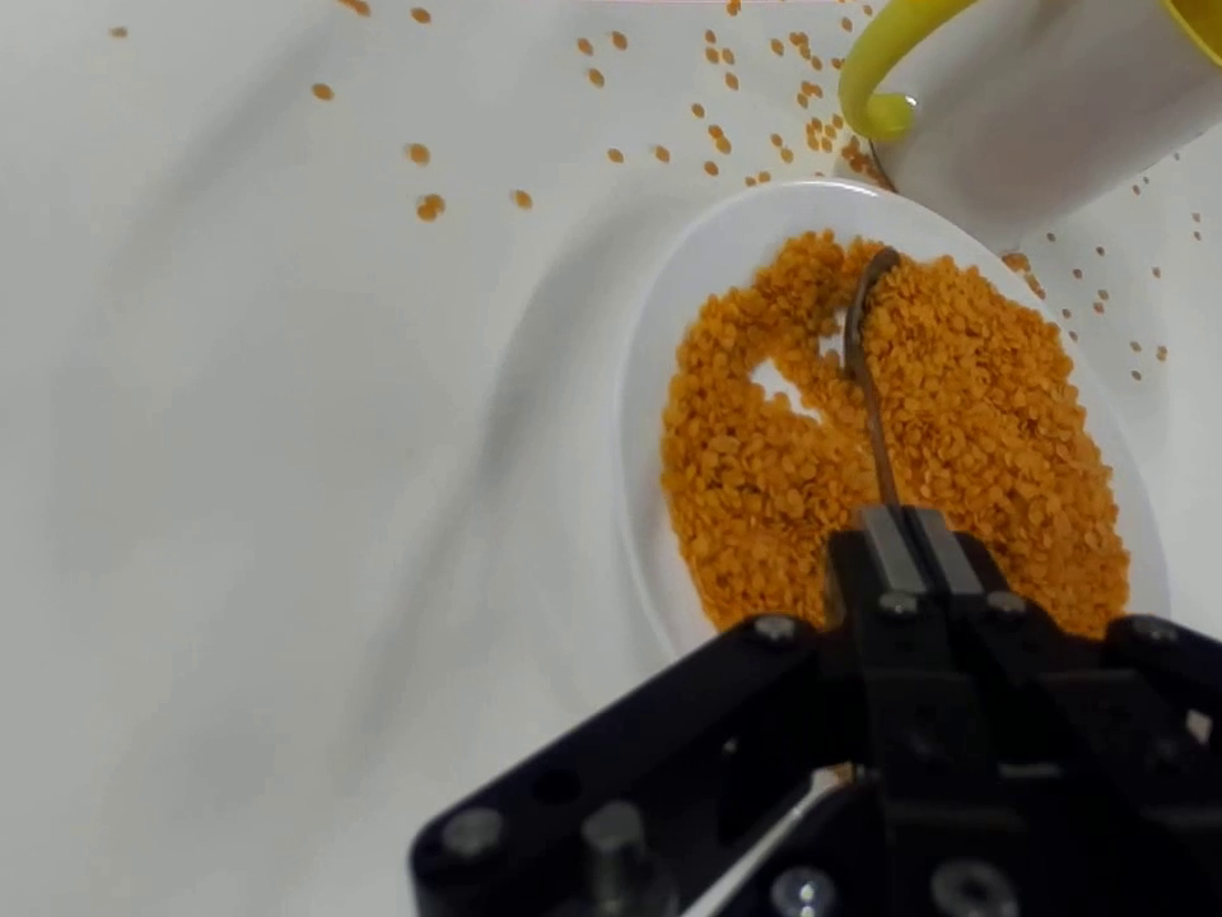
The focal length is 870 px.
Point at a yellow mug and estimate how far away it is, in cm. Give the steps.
Location: (1048, 116)
Edge pixels: (847, 125), (1214, 125)
Size in the image = 1214 - 847 = 367 px
Real size: about 10.3 cm
Distance from the camera = focal length * real size / size in the image = 870 * 10.3 / 367 = 24.4 cm
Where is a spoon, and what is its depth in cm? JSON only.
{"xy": [863, 380], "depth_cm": 23.6}
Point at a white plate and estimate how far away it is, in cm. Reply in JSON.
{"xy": [652, 447], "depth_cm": 19.4}
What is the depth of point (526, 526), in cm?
18.3
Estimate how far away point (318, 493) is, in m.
0.163
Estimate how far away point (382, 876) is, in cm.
14.8
